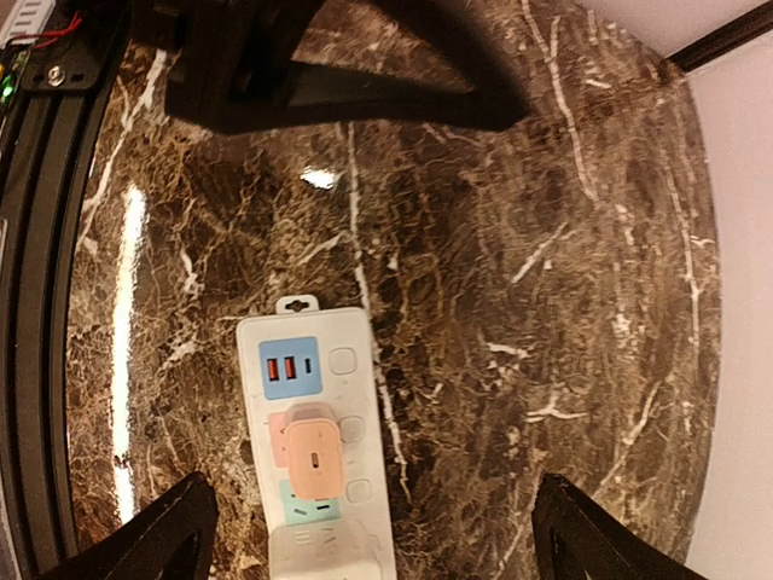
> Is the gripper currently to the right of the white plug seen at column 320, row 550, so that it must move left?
yes
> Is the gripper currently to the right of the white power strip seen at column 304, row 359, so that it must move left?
yes
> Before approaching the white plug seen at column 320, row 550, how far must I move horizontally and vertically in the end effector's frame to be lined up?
left: 29 mm; down: 117 mm
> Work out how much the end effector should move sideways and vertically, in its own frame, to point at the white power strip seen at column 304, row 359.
left: 41 mm; down: 49 mm
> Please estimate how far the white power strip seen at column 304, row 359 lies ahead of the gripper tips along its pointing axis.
132 mm
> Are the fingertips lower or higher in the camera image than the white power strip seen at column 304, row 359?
lower
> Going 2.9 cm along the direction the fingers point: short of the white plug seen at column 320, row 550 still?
yes
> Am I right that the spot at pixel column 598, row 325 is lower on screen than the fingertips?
no
